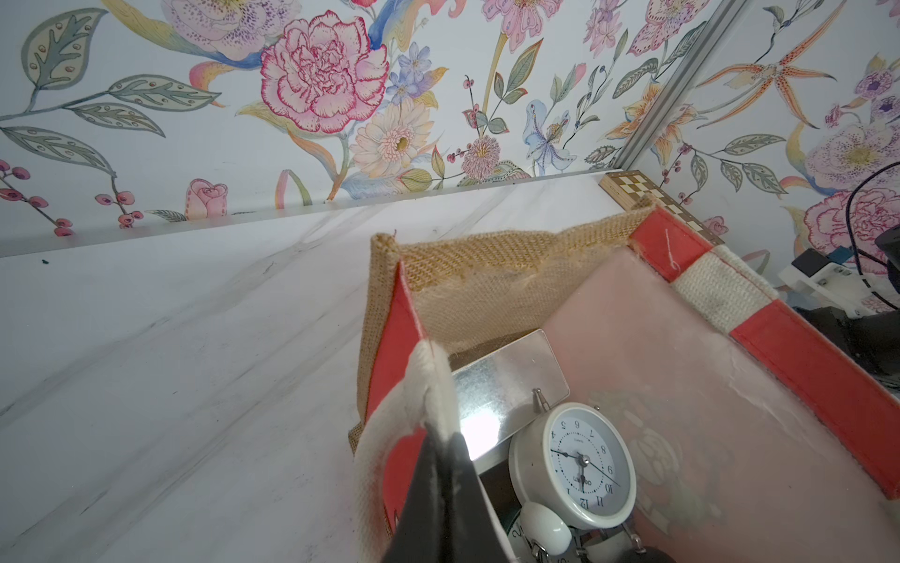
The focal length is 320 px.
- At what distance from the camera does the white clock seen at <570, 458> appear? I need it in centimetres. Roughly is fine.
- Depth: 22 cm.
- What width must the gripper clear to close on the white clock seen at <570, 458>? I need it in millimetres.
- Close to 86 mm.
